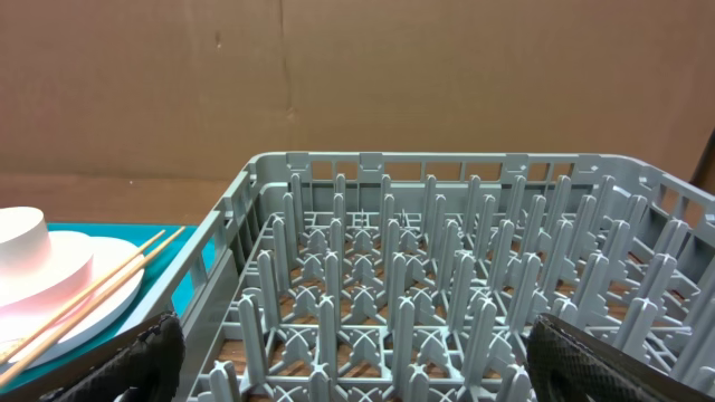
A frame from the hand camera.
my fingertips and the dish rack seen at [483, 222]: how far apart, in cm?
33.7
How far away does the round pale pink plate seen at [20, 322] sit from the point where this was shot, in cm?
28.8
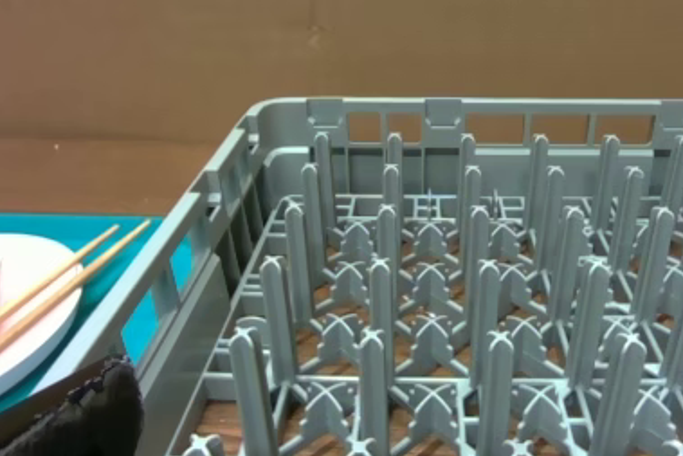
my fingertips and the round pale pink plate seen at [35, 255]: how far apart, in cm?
39.9
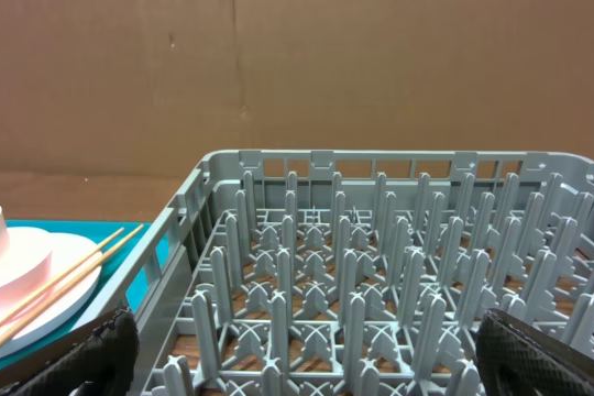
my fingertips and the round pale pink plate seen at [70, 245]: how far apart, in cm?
40.0
